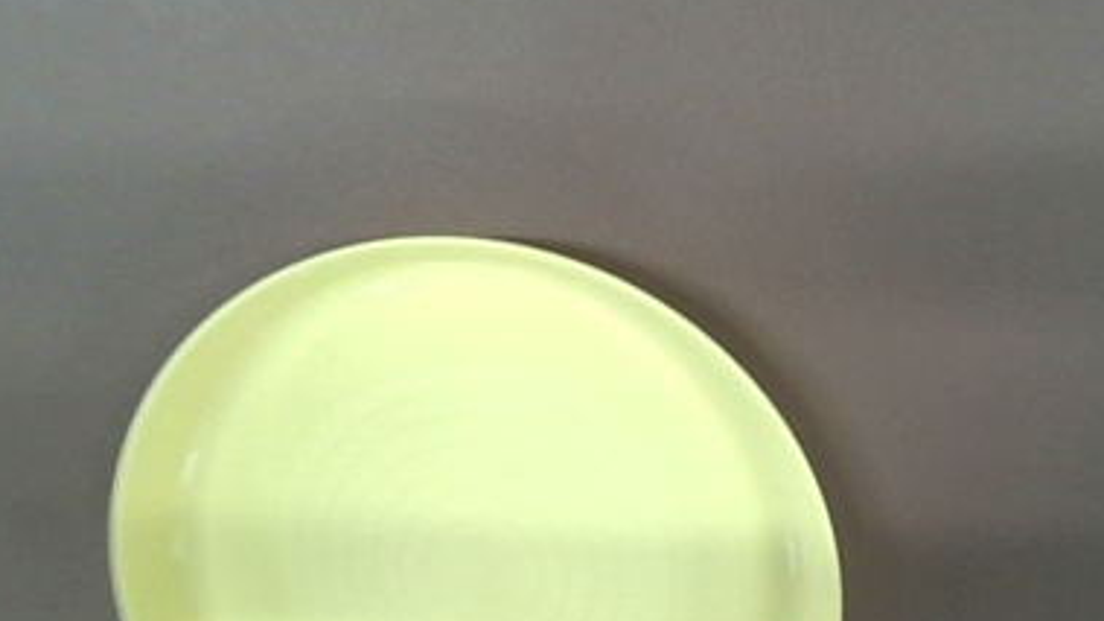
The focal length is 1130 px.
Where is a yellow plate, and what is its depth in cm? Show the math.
Location: (479, 596)
Edges: (115, 571), (837, 571)
Apparent span = 837 - 115 = 722 px
True span ≈ 18.5 cm
Depth = focal length * true span / apparent span = 1130 * 18.5 / 722 = 29.0 cm
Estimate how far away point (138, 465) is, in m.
0.283
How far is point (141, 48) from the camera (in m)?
0.262
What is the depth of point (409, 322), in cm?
27.3
